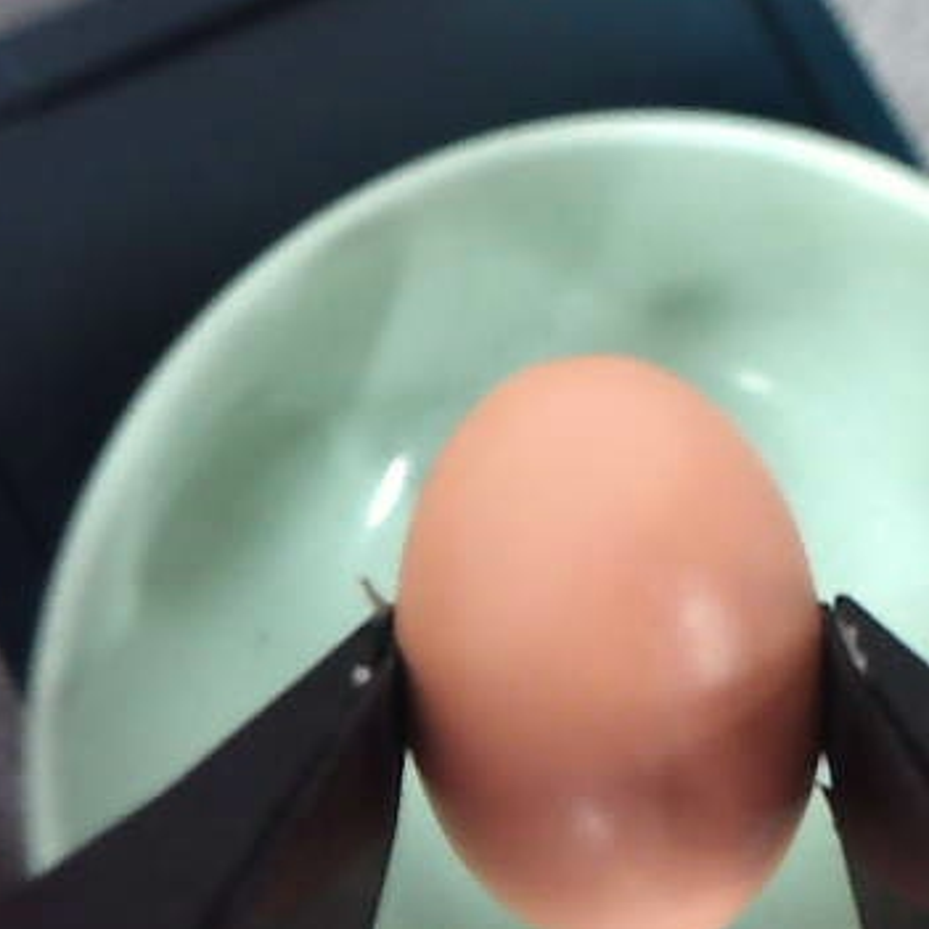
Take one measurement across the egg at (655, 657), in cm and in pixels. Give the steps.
Real span ~ 4.0 cm
Opposite edges: (403, 657), (821, 657)
Apparent span = 821 - 403 = 418 px
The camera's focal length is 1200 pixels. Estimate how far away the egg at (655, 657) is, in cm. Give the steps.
Distance = focal length * real span / apparent span = 1200 * 4.0 / 418 = 11.5 cm
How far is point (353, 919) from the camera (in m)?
0.10
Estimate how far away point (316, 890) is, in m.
0.09
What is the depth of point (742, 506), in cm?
11.6
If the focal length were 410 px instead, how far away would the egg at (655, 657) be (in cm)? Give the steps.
Distance = focal length * real span / apparent span = 410 * 4.0 / 418 = 3.9 cm
